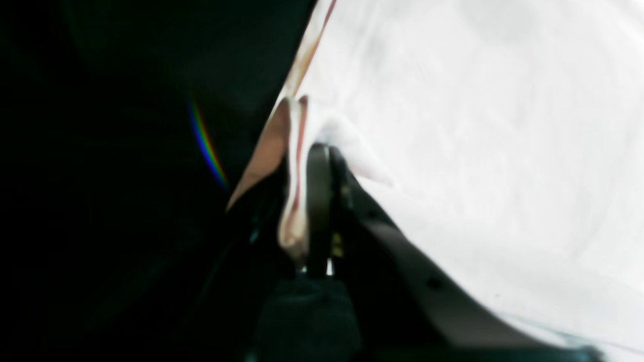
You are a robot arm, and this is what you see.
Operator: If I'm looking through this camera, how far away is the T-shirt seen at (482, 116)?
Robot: About 20.0 cm
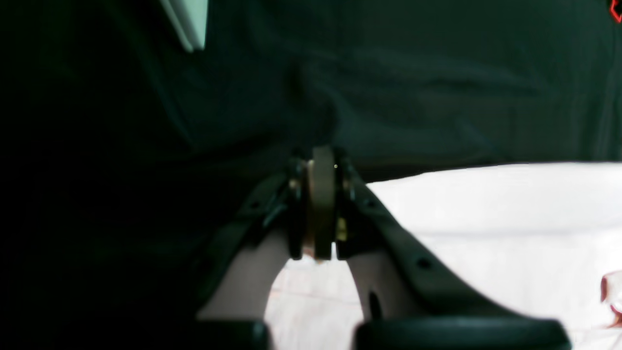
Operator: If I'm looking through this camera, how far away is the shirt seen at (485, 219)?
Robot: About 27.9 cm
